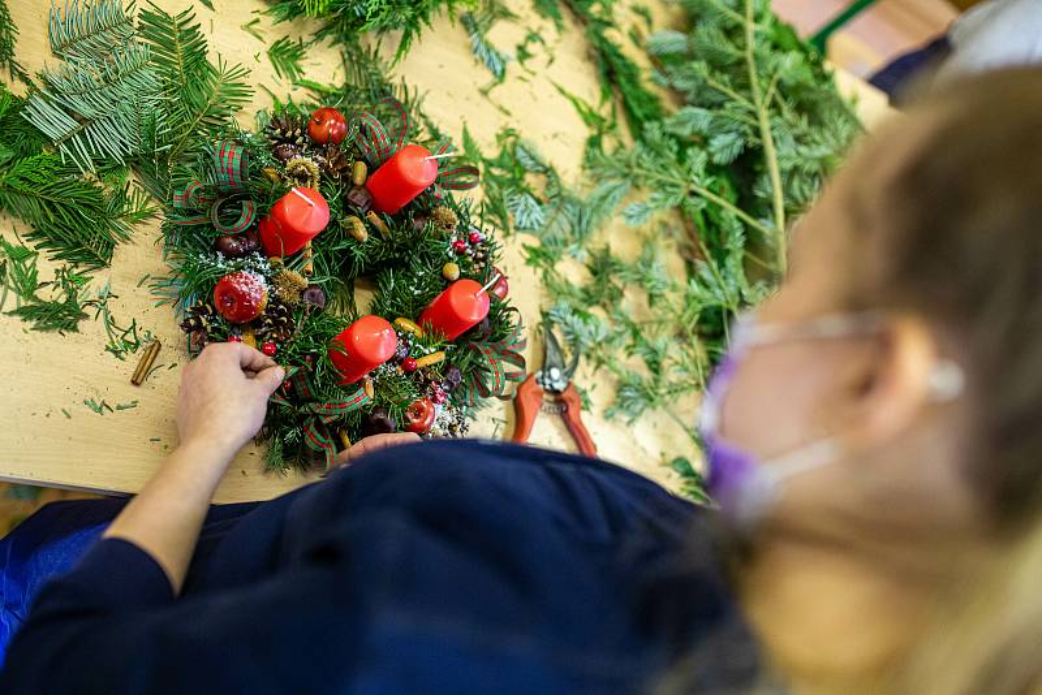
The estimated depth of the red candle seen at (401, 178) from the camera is 0.982 metres.
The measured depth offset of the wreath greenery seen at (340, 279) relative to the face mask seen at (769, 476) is 0.358 metres.
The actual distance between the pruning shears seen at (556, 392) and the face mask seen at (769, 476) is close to 0.504 metres.
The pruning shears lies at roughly 1.144 metres from the camera.
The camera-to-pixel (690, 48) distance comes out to 1.395 metres.
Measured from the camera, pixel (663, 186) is 1.304 metres away.
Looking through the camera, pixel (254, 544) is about 0.791 metres away.
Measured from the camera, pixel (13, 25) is 0.892 metres away.
